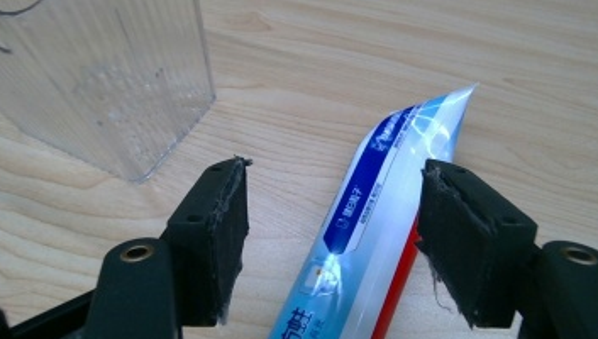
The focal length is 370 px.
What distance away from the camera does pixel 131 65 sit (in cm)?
16.3

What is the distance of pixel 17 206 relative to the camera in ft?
0.650

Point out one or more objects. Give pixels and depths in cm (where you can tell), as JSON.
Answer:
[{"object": "clear container", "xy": [91, 65]}, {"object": "toothpaste tube", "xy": [370, 252], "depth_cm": 14.2}]

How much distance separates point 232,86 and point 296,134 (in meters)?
0.060

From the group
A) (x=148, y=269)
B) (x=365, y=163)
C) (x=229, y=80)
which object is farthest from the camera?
(x=229, y=80)

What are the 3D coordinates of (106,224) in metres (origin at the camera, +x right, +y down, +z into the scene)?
(-0.100, 0.028, 0.191)

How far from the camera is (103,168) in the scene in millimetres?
206

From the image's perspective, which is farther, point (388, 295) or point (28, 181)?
point (28, 181)

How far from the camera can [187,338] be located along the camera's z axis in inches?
6.24

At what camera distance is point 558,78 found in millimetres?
248

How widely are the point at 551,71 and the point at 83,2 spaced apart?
0.279 meters

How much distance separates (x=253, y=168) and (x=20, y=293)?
0.409 feet

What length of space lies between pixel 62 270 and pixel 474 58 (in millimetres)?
285

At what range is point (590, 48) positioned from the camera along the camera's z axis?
0.267 m

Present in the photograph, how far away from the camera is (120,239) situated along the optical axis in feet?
0.609

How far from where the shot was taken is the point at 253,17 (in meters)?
0.294

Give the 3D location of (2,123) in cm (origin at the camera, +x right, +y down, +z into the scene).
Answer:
(-18.7, -2.9, 23.4)

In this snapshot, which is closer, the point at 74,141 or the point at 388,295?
the point at 388,295
